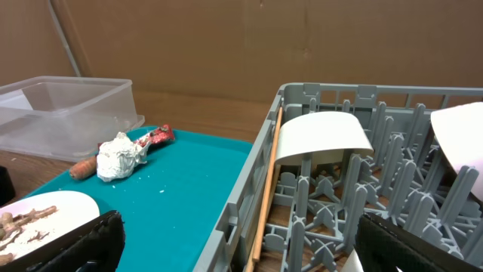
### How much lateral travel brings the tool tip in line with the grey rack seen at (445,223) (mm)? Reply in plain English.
Roughly 227 mm right.

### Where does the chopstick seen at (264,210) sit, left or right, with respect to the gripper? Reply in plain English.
Right, no doubt.

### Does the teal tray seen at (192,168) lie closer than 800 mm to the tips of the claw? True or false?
true

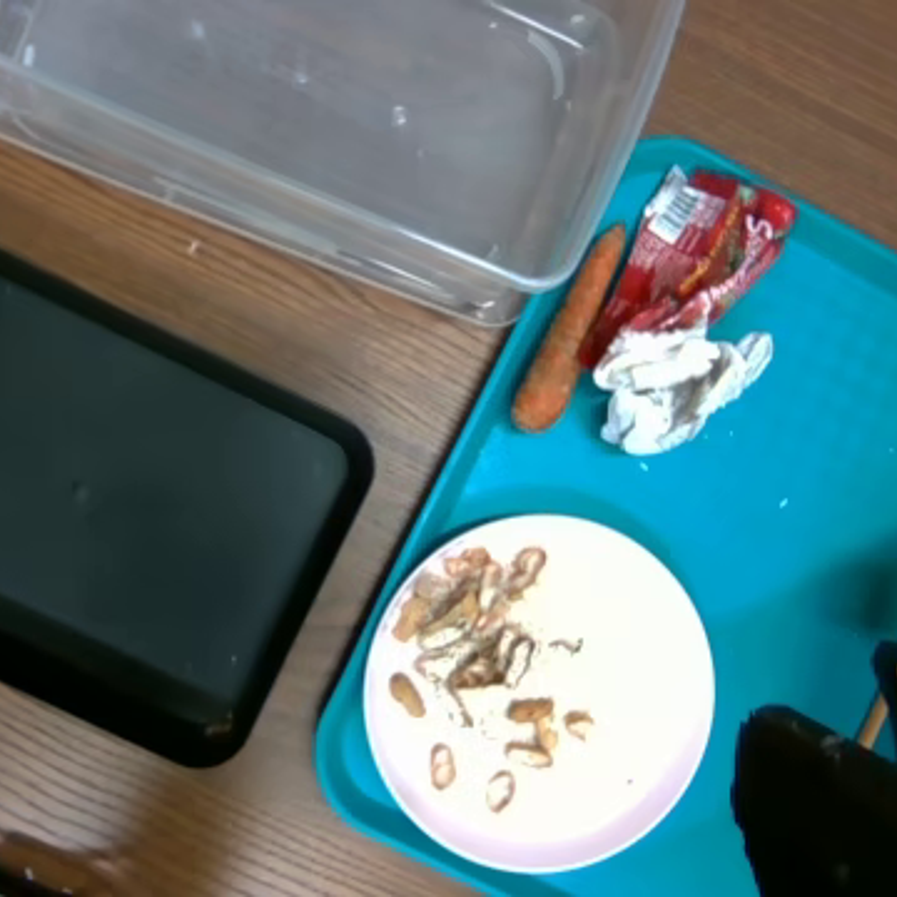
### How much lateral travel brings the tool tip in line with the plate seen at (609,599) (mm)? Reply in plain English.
Roughly 137 mm right.

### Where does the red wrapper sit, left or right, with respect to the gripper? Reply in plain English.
Right, no doubt.

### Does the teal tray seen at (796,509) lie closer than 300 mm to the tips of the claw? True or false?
false

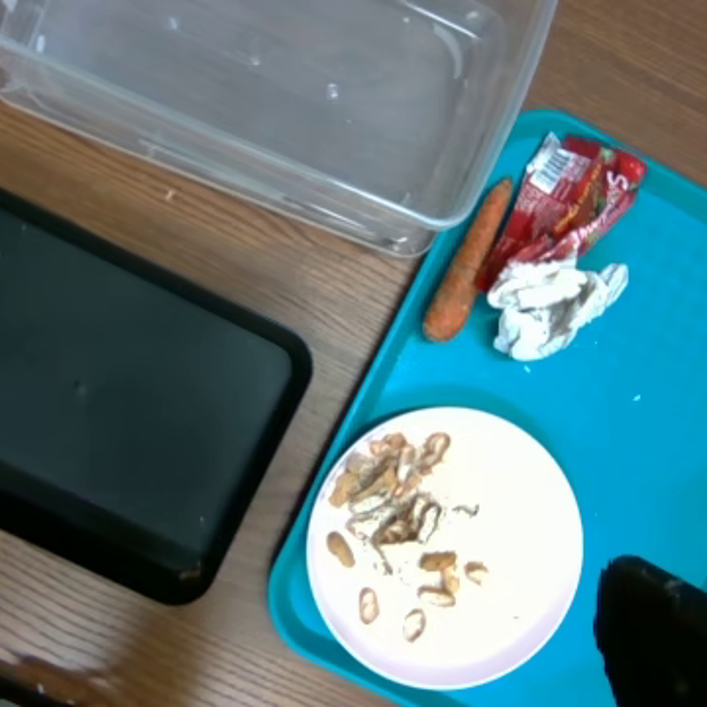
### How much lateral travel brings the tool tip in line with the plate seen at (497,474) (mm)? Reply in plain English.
Roughly 137 mm right.

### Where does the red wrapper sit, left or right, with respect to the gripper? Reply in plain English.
Right, no doubt.

